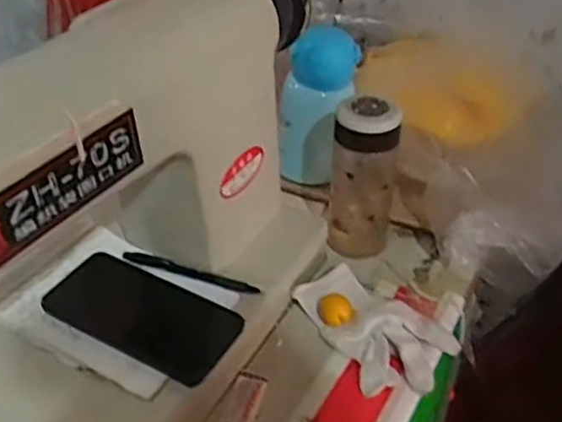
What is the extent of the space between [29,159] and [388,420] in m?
0.355

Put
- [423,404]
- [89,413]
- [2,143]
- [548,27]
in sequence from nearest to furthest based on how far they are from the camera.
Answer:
[2,143] < [89,413] < [423,404] < [548,27]

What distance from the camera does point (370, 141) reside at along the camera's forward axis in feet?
2.054

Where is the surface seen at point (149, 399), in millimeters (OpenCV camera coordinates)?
(-103, 148, 508)

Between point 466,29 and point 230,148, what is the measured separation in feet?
1.706

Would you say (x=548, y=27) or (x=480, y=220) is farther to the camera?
(x=548, y=27)

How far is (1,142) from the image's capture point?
0.381 m

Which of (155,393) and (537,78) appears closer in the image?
(155,393)

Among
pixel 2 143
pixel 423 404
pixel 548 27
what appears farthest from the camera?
pixel 548 27

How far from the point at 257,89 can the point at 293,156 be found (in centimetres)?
16.2

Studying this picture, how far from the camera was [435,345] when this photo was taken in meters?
0.604

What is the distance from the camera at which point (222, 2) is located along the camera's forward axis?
576 millimetres

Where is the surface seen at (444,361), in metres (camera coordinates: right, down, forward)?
(0.154, 0.142, 0.601)

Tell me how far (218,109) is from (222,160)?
0.055m

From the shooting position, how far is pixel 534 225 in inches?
27.56

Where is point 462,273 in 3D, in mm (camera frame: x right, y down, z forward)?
(190, 65, 672)

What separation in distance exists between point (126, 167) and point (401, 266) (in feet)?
1.154

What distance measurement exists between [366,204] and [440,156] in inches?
3.66

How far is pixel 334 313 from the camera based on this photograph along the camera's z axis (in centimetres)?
61.5

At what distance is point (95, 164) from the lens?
430 millimetres

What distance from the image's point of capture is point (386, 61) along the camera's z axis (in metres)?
0.847

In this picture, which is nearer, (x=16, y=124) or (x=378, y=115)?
(x=16, y=124)

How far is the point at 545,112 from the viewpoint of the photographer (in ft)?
3.110
